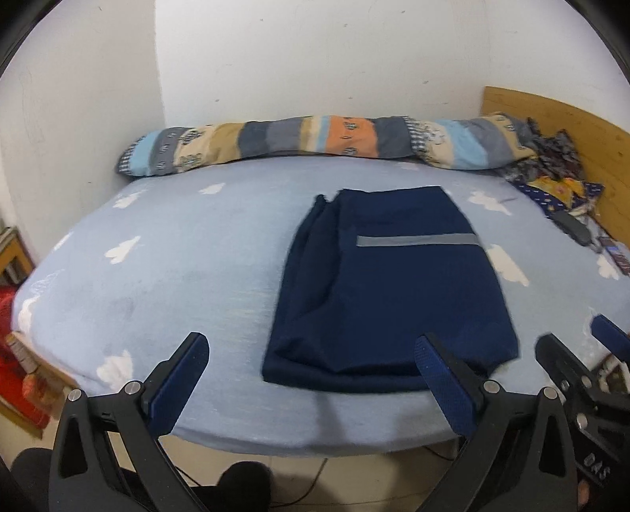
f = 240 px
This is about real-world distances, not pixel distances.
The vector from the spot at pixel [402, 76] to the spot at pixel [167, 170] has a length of 1.261 m.
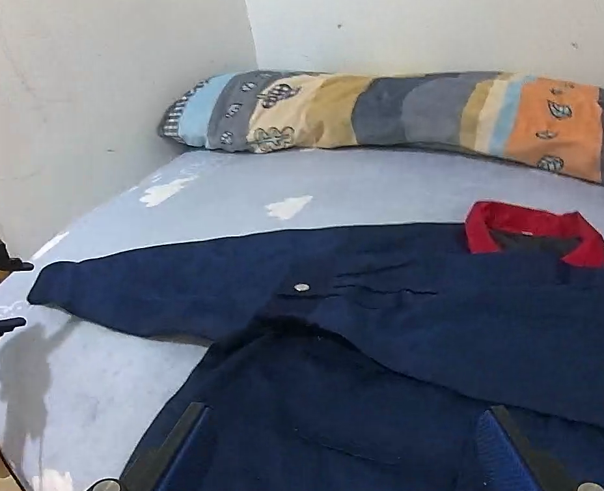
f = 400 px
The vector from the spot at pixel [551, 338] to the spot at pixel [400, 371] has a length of 0.144 m.
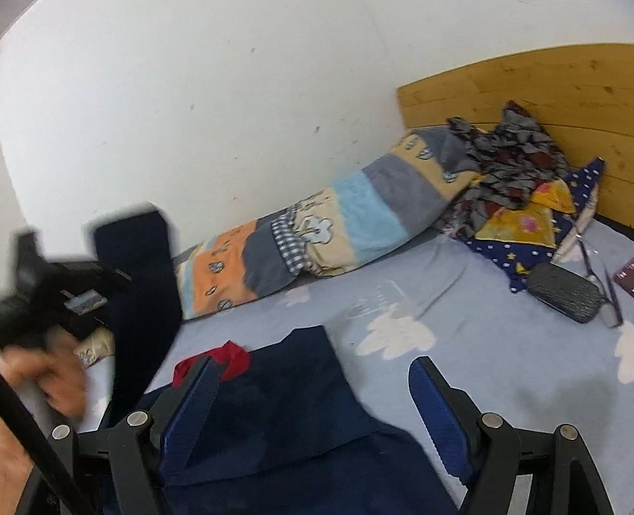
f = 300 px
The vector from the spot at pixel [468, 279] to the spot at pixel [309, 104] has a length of 0.988 m.
